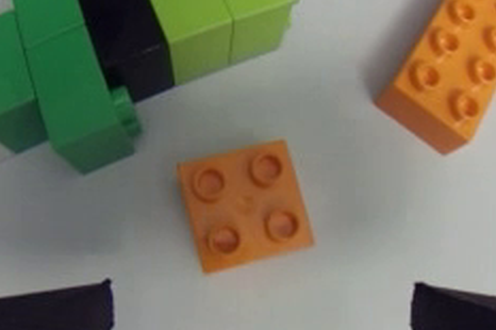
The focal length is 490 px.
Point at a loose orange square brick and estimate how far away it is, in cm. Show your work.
Location: (248, 207)
Edges: (187, 220), (300, 190)
Apparent span = √((300 - 187)² + (220 - 190)²) = 117 px
Actual span ≈ 3.2 cm
Depth = focal length × actual span / apparent span = 490 × 3.2 / 117 = 13.4 cm
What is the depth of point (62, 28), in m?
0.122
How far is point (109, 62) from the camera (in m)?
0.122
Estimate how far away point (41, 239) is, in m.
0.139
